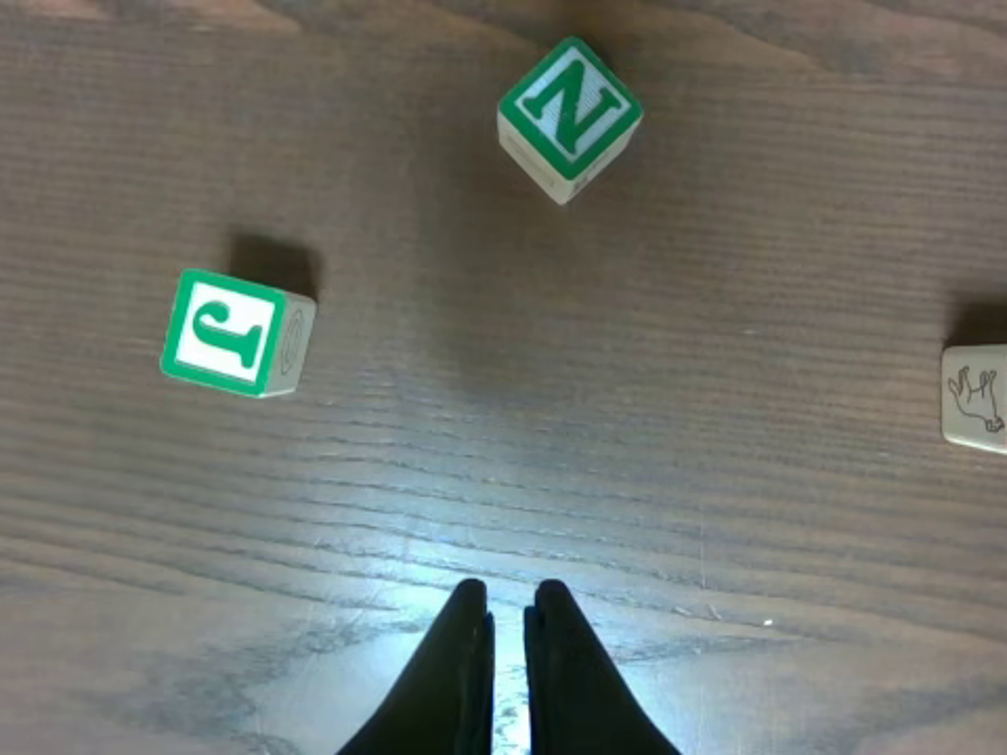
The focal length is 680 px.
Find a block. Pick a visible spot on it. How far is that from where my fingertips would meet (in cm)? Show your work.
Where the fingertips would meet: at (498, 619), depth ≈ 9.5 cm
Block: at (571, 114), depth ≈ 18.2 cm
Forward = object depth − fingertip depth = 18.2 − 9.5 = 8.7 cm
Right of the fingertips ≈ 1.9 cm
Down from the fingertips ≈ -10.4 cm
Total distance = √(forward² + right² + down²) = √(8.7² + 1.9² + (-10.4)²) = 13.7 cm
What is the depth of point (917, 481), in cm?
21.6
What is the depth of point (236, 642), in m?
0.220
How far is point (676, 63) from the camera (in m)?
0.211
